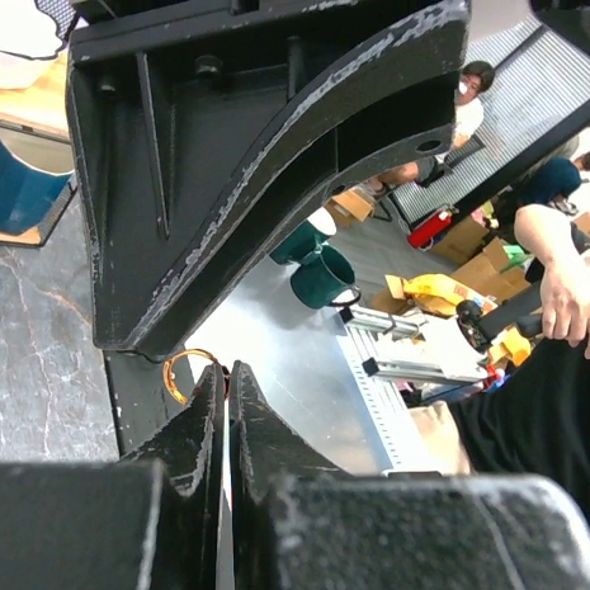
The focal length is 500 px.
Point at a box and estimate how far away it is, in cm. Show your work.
Location: (461, 241)
Endpoints: (446, 258), (480, 224)
Apparent size = √((480 - 446)² + (258 - 224)²) = 48 px
True size ≈ 37.6 cm
Depth = focal length × true size / apparent size = 500 × 37.6 / 48 = 391.7 cm
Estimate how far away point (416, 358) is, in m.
1.036
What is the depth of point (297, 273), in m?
0.891
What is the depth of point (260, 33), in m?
0.116
